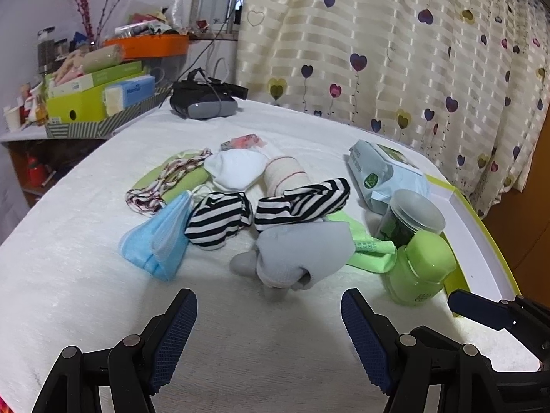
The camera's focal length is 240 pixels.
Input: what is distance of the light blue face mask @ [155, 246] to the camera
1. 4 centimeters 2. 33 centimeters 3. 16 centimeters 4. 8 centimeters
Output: 3. 16 centimeters
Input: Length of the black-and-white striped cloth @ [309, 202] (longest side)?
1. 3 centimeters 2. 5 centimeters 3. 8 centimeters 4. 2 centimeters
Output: 3. 8 centimeters
